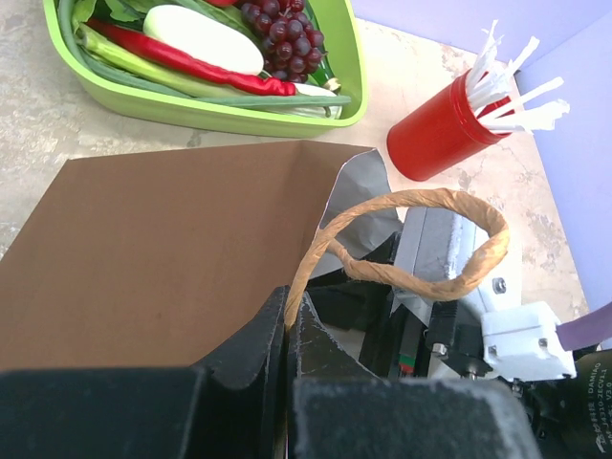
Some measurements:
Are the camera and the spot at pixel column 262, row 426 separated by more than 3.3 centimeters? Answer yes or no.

yes

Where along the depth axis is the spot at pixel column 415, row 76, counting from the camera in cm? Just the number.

69.0

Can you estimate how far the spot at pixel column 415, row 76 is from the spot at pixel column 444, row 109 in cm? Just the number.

22.7

